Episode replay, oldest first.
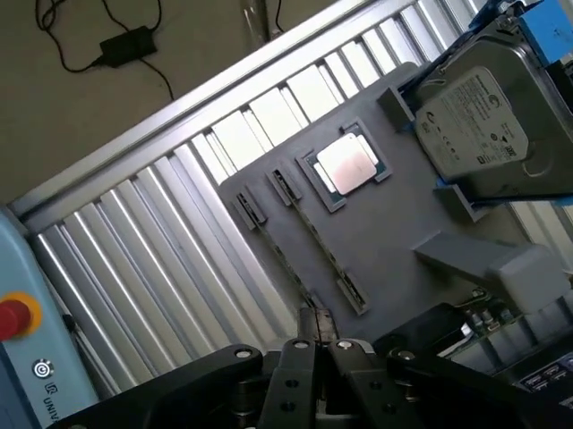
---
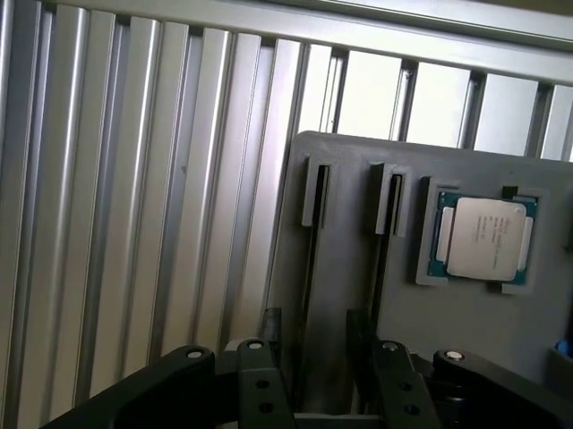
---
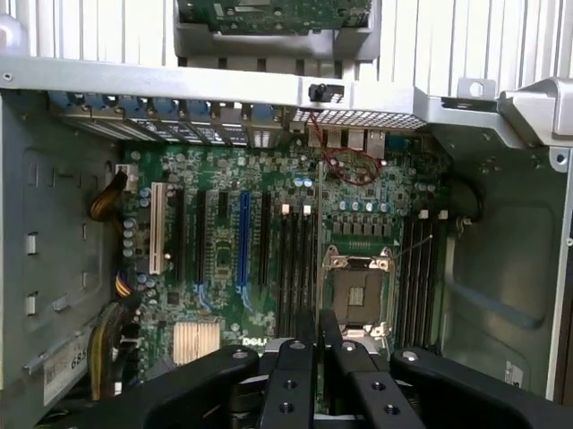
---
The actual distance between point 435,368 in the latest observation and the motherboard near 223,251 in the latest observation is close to 27.2 cm.
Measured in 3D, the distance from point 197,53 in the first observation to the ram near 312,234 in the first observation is 106.9 cm.
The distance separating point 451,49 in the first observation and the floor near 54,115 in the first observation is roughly 134.4 cm.
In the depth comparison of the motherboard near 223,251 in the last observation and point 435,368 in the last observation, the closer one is point 435,368 in the last observation.
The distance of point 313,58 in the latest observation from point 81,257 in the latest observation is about 28.6 cm.
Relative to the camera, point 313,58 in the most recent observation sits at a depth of 36.0 cm.
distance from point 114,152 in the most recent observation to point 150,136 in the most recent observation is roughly 5.0 cm
